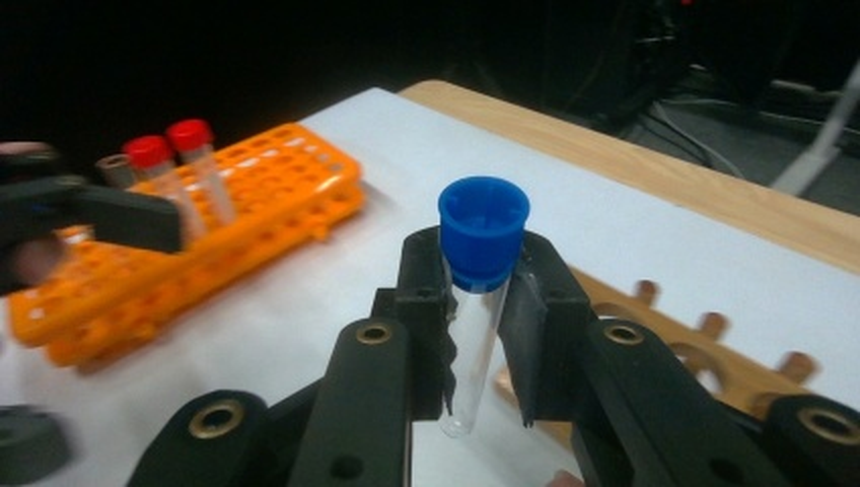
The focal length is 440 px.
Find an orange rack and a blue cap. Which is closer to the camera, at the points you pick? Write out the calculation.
Orange rack: pixel (108, 301), depth ~ 27.1 cm
Blue cap: pixel (481, 201), depth ~ 7.4 cm
Depths: 7.4 < 27.1
Answer: blue cap
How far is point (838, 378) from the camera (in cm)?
23.3
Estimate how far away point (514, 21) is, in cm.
143.8
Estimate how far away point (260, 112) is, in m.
1.097
